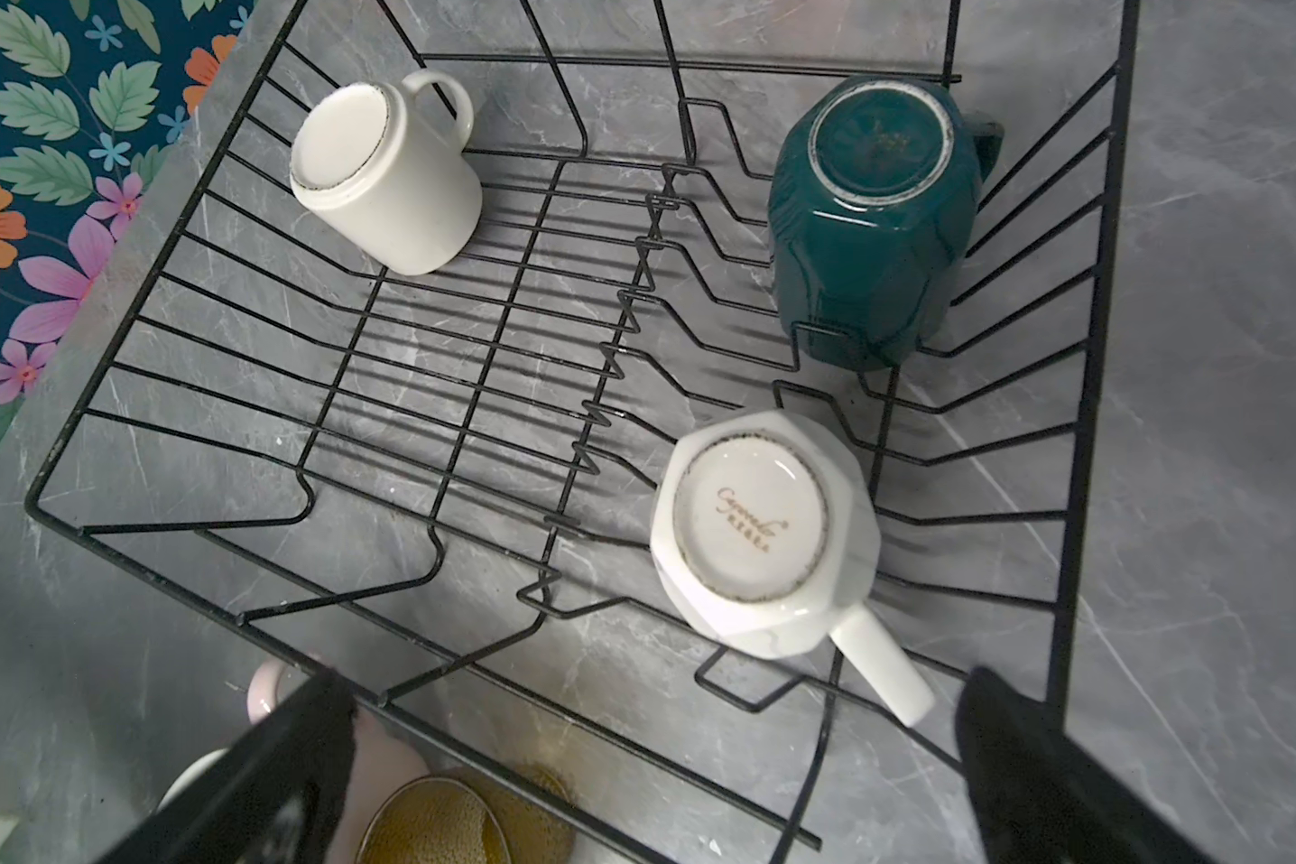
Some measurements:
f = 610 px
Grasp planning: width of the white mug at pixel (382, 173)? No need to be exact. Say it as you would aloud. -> ten centimetres
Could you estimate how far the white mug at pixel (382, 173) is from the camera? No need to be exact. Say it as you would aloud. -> thirty-three centimetres
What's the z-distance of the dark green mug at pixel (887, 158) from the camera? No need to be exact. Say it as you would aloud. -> twenty centimetres
